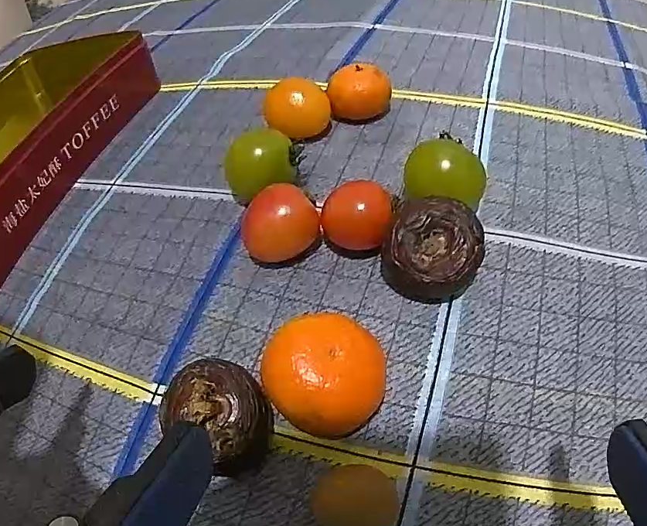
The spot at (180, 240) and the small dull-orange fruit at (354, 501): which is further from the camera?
The spot at (180, 240).
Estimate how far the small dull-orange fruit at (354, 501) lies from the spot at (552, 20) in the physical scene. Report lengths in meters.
0.419 m.
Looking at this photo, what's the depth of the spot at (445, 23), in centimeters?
35.5 cm.
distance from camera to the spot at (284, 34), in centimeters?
37.3 cm.
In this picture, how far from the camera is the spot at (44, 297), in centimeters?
22.0 cm.
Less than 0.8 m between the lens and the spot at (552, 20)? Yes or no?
Yes.
